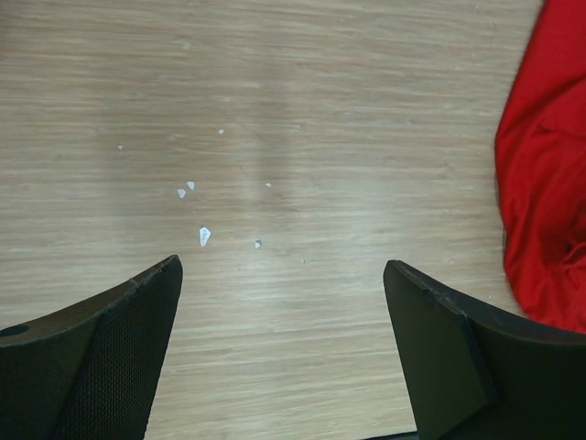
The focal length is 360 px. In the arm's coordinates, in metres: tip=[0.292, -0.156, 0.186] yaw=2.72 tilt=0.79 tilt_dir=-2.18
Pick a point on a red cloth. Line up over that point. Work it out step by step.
Red cloth: at (542, 130)
Going straight down, the gripper lands at: (250, 222)
Error right in the picture ≈ 0.289 m
Error up in the picture ≈ 0.088 m
Picture right, in the arm's axes = (cos(yaw), sin(yaw)) = (cos(2.72), sin(2.72)) = (-0.912, 0.409)
Picture up, in the arm's axes = (-sin(yaw), cos(yaw)) = (-0.409, -0.912)
Move = error right × picture right + error up × picture up = 0.289 × (-0.912, 0.409) + 0.088 × (-0.409, -0.912) = (-0.300, 0.038) m
Goal = tip + move = (0.292, -0.156) + (-0.300, 0.038) = (-0.008, -0.118) m
Length of the move = √((-0.300)² + 0.038²) = 0.302 m
Lined up before the move (within 0.02 m)? 0.302 ≥ 0.02, so no
